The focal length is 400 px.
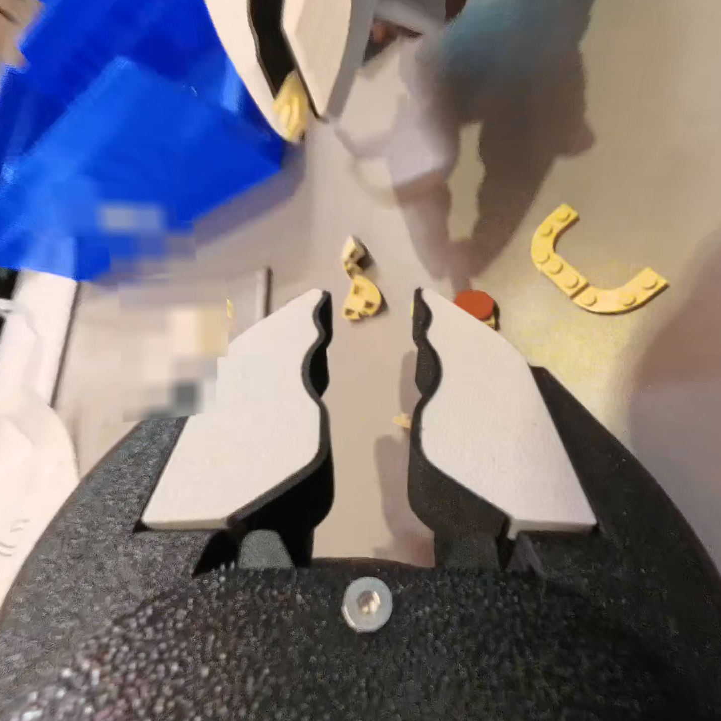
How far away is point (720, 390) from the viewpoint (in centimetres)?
11.7

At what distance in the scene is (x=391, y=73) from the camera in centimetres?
22.3

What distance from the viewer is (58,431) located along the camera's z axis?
0.33 m

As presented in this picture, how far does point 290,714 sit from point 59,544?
0.04 meters

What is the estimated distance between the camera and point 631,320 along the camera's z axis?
5.23 inches

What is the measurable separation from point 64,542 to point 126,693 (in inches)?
1.04

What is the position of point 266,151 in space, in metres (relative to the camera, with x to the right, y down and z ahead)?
(-0.058, -0.134, 0.247)

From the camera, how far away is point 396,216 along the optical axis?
0.656 feet

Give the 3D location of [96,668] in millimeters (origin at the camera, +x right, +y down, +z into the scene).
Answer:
(-28, 33, 48)

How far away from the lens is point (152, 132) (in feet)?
0.71

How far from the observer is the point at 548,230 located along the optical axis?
150mm

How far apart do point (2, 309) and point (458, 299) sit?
505 mm

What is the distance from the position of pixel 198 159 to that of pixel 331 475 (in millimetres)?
238

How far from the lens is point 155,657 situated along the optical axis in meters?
0.05

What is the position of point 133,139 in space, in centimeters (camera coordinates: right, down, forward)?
(-12.6, -12.6, 22.2)

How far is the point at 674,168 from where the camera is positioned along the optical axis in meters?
0.13
